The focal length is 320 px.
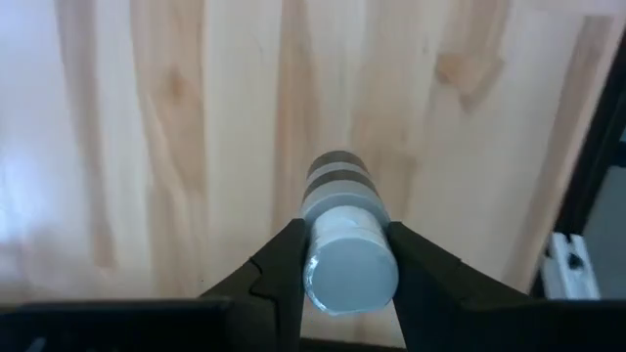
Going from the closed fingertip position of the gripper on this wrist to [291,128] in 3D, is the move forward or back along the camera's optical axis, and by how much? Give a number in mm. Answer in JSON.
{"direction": "forward", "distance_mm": 85}

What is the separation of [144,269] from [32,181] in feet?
0.31

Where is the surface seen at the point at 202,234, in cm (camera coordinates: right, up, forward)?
(-7.8, -3.8, 22.0)

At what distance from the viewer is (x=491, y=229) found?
0.21m

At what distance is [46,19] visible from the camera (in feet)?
0.59

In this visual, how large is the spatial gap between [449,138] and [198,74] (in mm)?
156

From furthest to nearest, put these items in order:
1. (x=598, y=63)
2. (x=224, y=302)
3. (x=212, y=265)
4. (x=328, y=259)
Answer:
(x=212, y=265), (x=598, y=63), (x=328, y=259), (x=224, y=302)

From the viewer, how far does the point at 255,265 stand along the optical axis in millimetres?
73

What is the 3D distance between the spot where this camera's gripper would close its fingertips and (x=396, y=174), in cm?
10.2

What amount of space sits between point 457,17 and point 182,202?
0.661 feet

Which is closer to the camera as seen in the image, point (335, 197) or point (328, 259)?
point (328, 259)

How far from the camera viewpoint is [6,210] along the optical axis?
0.22 metres

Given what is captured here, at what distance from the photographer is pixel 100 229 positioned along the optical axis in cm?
22.2

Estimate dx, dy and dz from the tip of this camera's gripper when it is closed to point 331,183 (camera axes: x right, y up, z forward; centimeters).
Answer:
(-0.5, 1.8, 0.5)

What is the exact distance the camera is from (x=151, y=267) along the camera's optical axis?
23.0cm

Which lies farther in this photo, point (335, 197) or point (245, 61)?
point (245, 61)

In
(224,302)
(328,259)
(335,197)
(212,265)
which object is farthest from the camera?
(212,265)

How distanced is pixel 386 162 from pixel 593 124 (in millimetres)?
123

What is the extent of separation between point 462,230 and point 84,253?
0.879 ft

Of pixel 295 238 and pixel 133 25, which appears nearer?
pixel 295 238

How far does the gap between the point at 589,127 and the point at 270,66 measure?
0.19 meters

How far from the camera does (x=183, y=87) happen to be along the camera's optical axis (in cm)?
19.0

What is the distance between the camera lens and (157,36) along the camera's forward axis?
0.595ft

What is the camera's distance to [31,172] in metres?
0.21

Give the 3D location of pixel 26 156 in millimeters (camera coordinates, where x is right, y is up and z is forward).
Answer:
(-192, 15, 208)

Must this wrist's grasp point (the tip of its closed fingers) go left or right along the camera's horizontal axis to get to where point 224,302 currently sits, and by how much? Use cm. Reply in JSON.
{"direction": "left", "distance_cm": 2.1}

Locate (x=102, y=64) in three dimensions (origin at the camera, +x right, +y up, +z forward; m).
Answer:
(-0.128, 0.069, 0.187)
